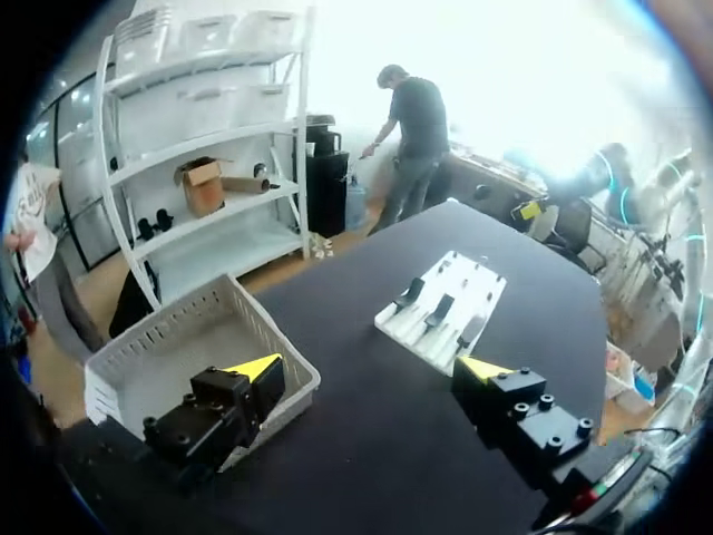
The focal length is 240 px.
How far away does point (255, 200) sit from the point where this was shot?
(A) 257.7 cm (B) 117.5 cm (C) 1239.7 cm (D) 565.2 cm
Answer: (B)
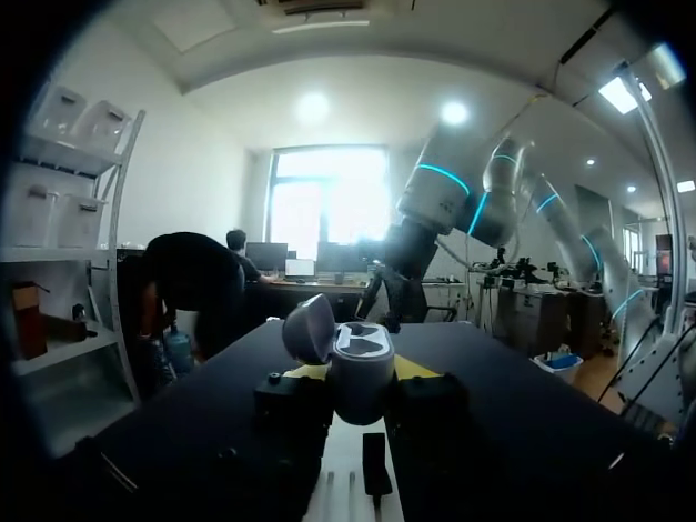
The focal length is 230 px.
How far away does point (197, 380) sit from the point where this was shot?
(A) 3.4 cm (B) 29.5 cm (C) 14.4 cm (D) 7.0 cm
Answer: (B)
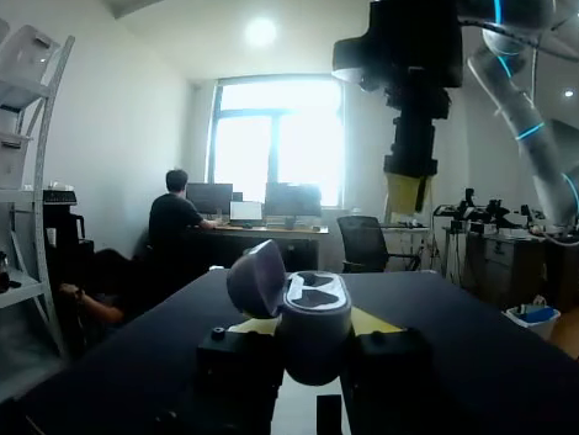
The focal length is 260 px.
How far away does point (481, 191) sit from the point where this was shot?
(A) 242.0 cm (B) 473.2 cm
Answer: (A)
